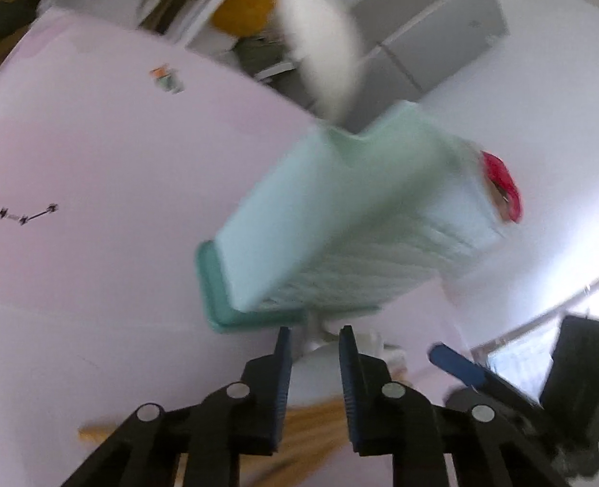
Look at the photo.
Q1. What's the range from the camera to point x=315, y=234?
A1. 0.101 meters

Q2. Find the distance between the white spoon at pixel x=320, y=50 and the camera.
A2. 1.531 meters

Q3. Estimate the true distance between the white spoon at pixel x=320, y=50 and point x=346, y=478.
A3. 1.933 meters

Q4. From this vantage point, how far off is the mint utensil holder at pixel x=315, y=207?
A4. 0.099 meters

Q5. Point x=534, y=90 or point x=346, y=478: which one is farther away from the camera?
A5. point x=534, y=90

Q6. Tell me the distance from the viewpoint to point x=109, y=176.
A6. 0.144 meters

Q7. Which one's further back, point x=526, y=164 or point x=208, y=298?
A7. point x=526, y=164

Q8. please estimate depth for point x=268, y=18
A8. 1.289 meters

